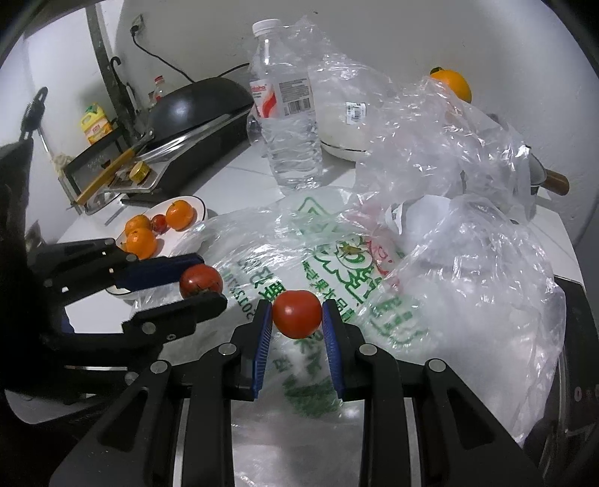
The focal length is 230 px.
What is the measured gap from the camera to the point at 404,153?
0.158 metres

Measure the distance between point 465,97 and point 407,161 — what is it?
30.1cm

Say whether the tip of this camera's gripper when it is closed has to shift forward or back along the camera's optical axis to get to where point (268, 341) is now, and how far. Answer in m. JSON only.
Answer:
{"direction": "back", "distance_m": 0.027}

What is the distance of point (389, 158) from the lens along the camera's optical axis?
0.173 meters

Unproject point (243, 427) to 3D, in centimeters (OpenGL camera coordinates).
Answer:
(-3.7, -12.7, -12.0)

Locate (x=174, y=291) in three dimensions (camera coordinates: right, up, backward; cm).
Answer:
(-11.5, -4.4, -19.3)

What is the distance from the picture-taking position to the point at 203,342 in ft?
0.573

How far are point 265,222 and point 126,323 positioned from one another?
15.7 cm

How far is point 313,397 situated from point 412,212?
15.0cm

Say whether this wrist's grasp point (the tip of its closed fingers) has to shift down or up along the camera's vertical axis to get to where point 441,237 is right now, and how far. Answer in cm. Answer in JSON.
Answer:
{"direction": "up", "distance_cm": 4.2}

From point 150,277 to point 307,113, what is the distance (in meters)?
0.221

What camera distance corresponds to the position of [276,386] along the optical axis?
141 mm

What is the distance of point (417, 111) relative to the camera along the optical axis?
14.0cm

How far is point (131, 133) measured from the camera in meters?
0.837

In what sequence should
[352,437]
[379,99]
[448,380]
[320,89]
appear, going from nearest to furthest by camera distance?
[448,380] → [352,437] → [379,99] → [320,89]

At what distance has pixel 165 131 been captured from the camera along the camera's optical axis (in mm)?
401

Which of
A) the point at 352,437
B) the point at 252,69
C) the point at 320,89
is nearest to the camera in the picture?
the point at 352,437

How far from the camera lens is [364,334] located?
156mm

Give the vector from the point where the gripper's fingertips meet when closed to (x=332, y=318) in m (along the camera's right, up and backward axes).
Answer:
(0.016, 0.002, 0.027)

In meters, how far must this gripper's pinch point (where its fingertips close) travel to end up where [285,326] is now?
0.015

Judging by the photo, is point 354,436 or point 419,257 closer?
point 354,436

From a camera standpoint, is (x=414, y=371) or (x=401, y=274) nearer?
(x=414, y=371)

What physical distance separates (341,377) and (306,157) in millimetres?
243

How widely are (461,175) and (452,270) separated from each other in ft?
0.231

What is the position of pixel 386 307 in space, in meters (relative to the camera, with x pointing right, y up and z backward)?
(0.070, -0.048, -0.165)

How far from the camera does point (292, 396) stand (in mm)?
134

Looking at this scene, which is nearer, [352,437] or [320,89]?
[352,437]
